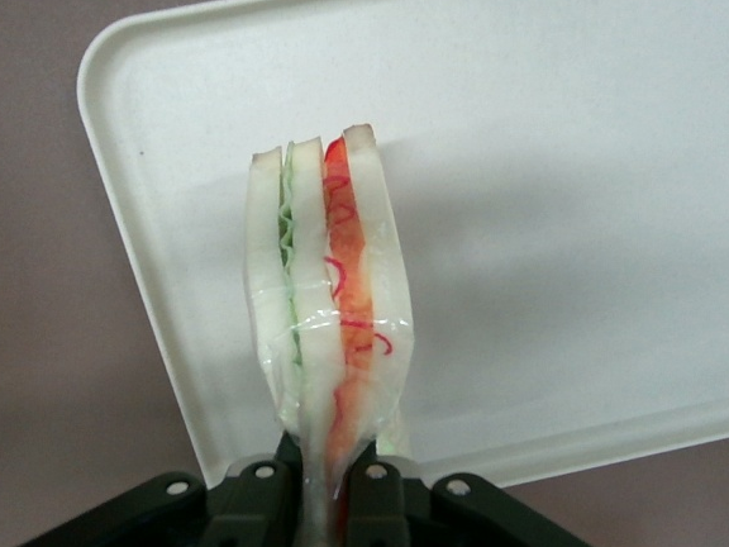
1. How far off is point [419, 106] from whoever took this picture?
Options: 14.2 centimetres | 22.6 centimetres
22.6 centimetres
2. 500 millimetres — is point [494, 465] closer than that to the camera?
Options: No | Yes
Yes
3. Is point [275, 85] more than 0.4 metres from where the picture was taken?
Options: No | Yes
No
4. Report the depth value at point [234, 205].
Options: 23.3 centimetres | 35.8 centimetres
23.3 centimetres
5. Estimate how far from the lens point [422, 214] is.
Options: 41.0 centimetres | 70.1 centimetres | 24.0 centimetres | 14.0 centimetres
24.0 centimetres
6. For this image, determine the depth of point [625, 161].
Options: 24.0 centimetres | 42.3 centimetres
24.0 centimetres
